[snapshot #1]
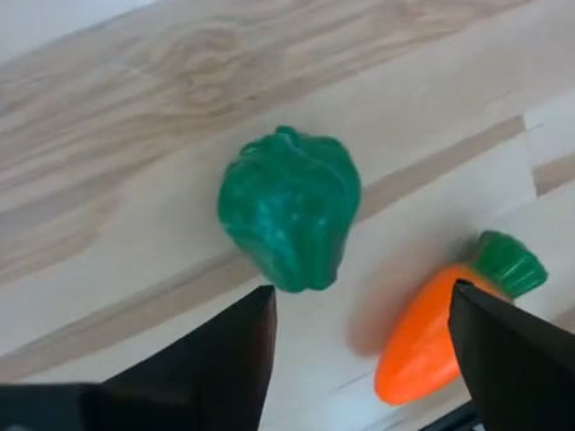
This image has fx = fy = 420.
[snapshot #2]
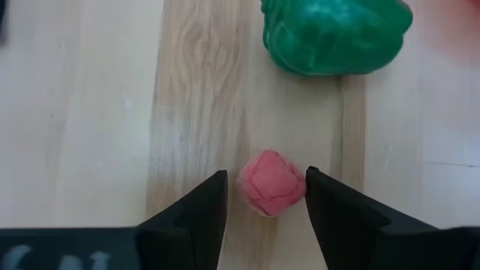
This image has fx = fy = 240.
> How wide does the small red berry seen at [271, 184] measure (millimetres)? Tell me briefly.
Measured across, the small red berry seen at [271, 184] comes to 25 mm.
